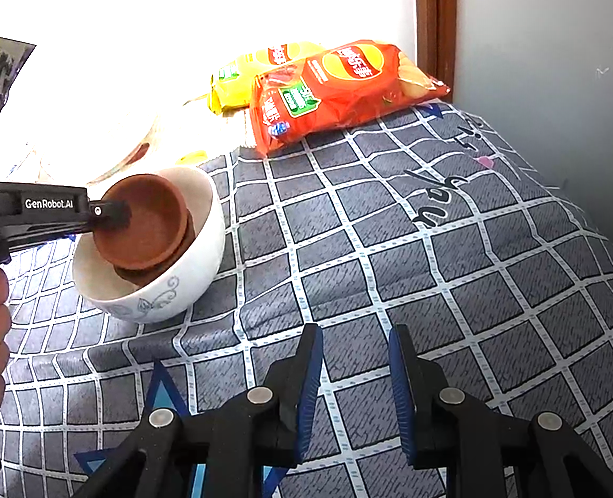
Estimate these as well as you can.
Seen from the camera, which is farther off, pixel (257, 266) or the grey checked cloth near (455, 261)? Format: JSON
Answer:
{"estimate": "pixel (257, 266)"}
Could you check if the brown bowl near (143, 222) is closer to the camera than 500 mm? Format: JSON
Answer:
{"estimate": true}
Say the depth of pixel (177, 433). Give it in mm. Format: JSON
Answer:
{"estimate_mm": 66}
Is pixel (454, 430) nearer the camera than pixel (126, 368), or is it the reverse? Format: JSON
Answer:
{"estimate": "pixel (454, 430)"}
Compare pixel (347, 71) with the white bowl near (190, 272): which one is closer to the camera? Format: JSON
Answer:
{"estimate": "white bowl near (190, 272)"}
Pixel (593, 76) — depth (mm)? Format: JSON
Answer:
{"estimate_mm": 200}
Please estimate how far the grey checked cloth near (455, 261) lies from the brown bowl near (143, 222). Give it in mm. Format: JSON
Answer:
{"estimate_mm": 216}
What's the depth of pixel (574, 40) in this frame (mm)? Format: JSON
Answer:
{"estimate_mm": 203}
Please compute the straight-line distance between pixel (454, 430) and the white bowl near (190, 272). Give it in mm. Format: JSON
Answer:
{"estimate_mm": 158}
